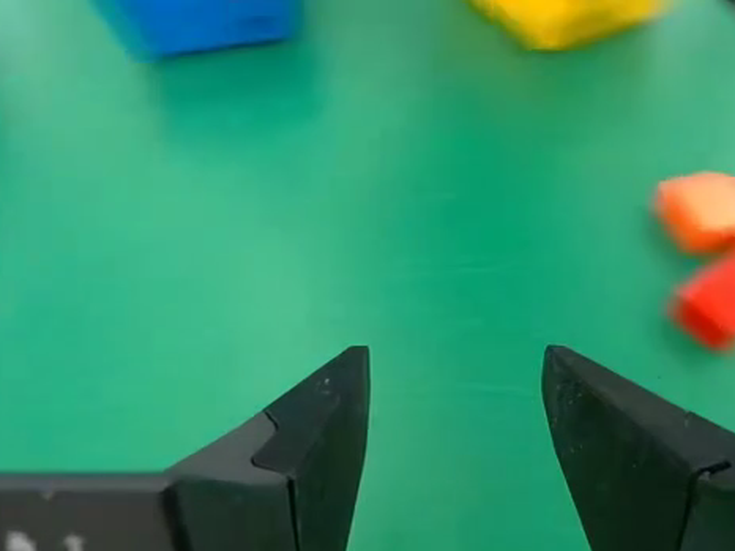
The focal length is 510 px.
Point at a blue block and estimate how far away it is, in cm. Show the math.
Position in the image: (182, 26)
Endpoints: (136, 28), (294, 28)
Size in pixels = 294 - 136 = 158 px
Actual size ≈ 8.9 cm
Distance from the camera = focal length * actual size / size in pixels = 510 * 8.9 / 158 = 28.7 cm
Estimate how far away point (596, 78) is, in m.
0.303
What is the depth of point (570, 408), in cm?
9.2
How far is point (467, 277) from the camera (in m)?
0.222
